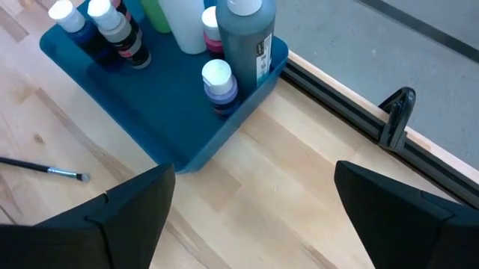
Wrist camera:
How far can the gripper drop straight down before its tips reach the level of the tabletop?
I'd estimate 18.2cm.

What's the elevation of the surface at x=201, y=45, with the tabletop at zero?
Its height is 1.8cm.

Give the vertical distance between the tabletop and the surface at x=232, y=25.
Its height is 13.7cm.

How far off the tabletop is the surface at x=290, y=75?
It's 1.7cm up.

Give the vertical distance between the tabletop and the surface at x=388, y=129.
Its height is 2.5cm.

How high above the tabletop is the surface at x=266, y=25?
It's 13.4cm up.

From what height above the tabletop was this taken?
The camera is at 29.3cm.

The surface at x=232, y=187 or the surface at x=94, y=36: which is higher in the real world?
The surface at x=94, y=36 is higher.

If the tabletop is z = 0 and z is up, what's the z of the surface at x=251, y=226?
It's 0.0cm up.

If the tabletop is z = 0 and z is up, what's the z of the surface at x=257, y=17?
It's 14.0cm up.

